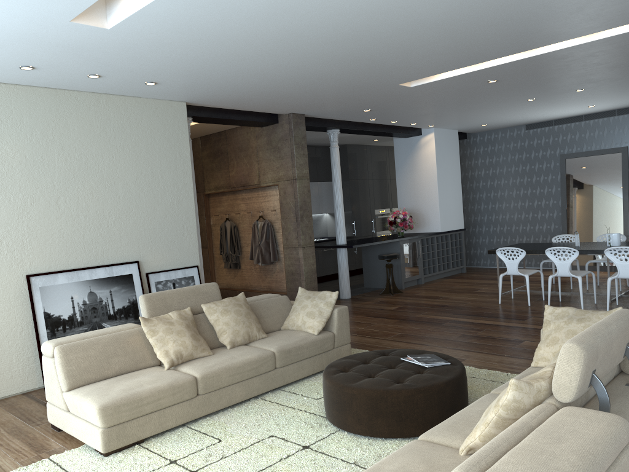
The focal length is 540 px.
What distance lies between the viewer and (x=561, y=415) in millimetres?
2094

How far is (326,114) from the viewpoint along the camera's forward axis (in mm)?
8310

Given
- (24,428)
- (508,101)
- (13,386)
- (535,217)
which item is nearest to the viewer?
(24,428)

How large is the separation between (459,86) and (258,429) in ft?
16.6

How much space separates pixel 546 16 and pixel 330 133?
5.06 metres

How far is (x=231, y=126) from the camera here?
8727mm

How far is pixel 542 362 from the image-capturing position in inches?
144

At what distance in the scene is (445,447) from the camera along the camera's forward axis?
2.58 m

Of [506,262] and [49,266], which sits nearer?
[49,266]

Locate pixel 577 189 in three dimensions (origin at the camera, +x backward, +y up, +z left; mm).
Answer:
(-10609, 903, -5114)

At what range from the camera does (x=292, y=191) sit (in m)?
8.07

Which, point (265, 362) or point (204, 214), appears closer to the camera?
point (265, 362)

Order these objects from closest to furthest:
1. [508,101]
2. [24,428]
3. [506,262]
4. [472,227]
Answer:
1. [24,428]
2. [506,262]
3. [508,101]
4. [472,227]

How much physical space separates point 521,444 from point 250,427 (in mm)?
2463

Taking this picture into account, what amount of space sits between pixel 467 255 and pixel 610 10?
8.38 metres

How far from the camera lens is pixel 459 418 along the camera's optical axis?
9.60ft

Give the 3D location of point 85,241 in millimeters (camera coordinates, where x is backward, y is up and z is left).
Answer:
(-5752, -55, 2423)

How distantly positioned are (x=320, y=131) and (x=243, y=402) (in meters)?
5.78

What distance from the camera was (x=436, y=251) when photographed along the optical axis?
10.8 m

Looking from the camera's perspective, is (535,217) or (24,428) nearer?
(24,428)

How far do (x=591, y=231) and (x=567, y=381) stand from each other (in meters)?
9.28

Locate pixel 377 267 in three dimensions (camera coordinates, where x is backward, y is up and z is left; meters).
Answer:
(-10.28, -0.60, -1.19)

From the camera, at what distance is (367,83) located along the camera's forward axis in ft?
21.1
